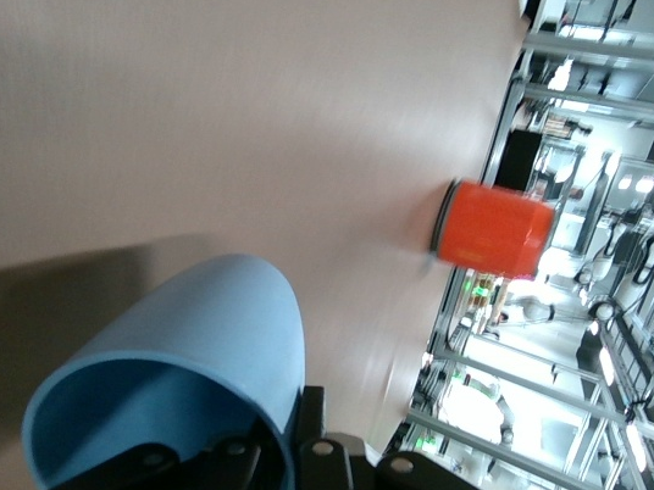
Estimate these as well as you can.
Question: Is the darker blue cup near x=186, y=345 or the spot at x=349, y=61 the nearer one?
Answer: darker blue cup near x=186, y=345

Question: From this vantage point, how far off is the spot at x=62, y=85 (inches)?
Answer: 6.3

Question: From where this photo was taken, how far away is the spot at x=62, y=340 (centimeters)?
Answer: 19.0

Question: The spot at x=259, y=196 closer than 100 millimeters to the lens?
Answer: nope

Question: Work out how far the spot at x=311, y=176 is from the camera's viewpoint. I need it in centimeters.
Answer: 36.3

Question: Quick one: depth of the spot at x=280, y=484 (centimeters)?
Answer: 13.0

